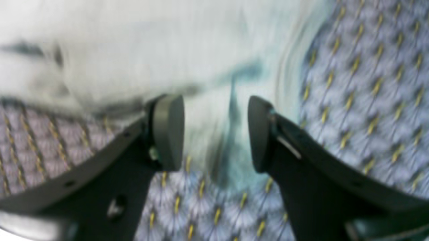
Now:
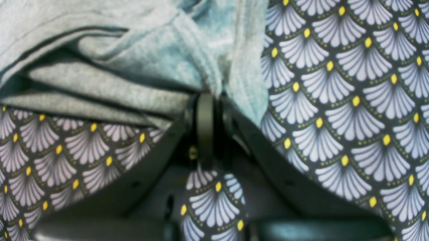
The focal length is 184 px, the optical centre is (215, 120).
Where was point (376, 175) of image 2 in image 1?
[390, 183]
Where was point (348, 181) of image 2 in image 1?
hidden
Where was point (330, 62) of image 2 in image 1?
[350, 98]
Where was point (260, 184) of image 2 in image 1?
on the gripper
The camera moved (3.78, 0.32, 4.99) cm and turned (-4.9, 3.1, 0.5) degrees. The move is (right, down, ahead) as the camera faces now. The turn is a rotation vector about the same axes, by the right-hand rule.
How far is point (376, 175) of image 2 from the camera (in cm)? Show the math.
Match in image 1: (390, 183)
Lens distortion: small
Without the rotation = (390, 183) rotated by (4.9, -3.1, -0.5) degrees = (369, 162)
Disparity in y = 162 - 175 = -13 px
Pixels from centre = 162 - 120 = 42 px
Depth = (focal length * move down - pixels from centre * move ahead) / disparity = (184 * 0.32 - 42 * 4.99) / (-13) = (58.88 - 209.58) / (-13) = -150.7 / (-13) = 11.6 cm
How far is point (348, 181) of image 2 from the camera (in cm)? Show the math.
Match in image 1: hidden, so can't triangulate
Depth by eye ~ 12.0 cm
